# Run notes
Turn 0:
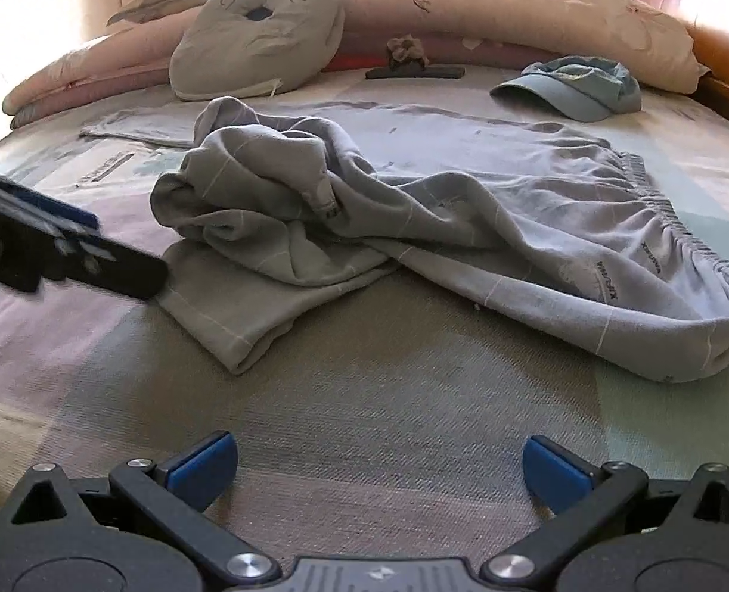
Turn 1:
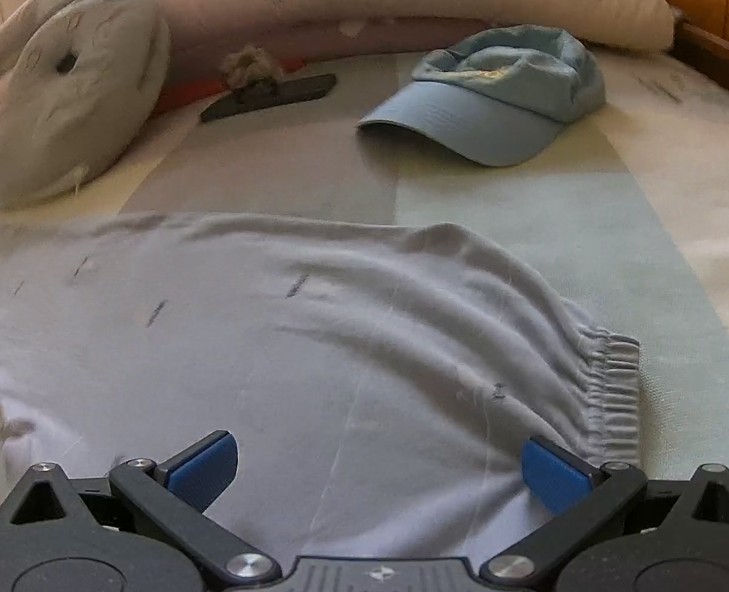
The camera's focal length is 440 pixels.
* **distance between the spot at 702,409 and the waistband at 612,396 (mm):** 49
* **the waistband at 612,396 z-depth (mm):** 141
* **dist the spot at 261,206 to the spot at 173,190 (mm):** 108
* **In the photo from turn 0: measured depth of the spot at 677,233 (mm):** 226
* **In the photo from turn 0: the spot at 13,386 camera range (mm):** 185
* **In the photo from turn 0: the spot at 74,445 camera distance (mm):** 156
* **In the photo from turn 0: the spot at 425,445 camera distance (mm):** 150
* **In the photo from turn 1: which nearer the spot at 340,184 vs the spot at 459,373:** spot at 459,373
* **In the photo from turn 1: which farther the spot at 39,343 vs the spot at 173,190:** spot at 173,190
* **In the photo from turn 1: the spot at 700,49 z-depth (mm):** 458
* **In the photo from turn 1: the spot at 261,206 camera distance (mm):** 294
